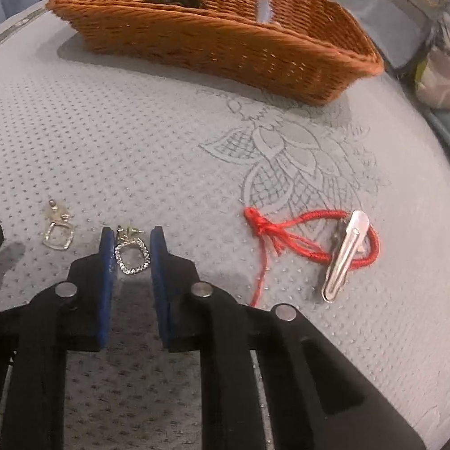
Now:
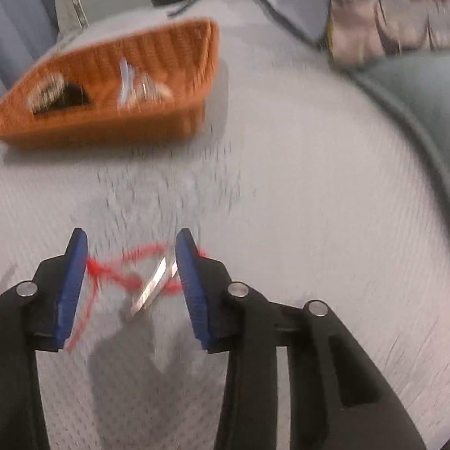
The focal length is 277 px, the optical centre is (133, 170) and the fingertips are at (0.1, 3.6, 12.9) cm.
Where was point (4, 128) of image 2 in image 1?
[96, 2]
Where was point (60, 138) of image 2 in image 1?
[170, 42]
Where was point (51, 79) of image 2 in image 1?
out of view
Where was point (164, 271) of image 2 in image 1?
[352, 241]
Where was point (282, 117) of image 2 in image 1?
[389, 122]
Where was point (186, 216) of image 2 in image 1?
[345, 186]
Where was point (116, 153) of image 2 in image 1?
[244, 90]
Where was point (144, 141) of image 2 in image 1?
[277, 90]
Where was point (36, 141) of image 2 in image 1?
[128, 36]
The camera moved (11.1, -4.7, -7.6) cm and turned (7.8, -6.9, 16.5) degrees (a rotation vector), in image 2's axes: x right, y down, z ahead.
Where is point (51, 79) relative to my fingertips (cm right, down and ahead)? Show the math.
In image 1: out of view, so can't triangulate
Depth ≈ 29.6 cm
Right of the camera ≈ -9.4 cm
Down from the camera ≈ -10.5 cm
From the fingertips = (right, down, depth) − fingertips = (-9.4, -10.5, 29.6) − (0.1, 3.6, 12.9) = (-9.5, -14.1, 16.7) cm
If I closed now, would that point be between the fingertips? no
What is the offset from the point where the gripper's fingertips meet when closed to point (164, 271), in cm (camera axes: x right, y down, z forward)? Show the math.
In image 1: (352, 241)
Lens distortion: too large to triangulate
Depth ≈ 16.4 cm
Right of the camera ≈ 1.9 cm
Down from the camera ≈ 6.3 cm
From the fingertips = (right, down, depth) − fingertips = (1.9, 6.3, 16.4) − (0.1, 3.6, 12.9) = (1.8, 2.7, 3.5) cm
If I closed now, would that point be between the fingertips? no
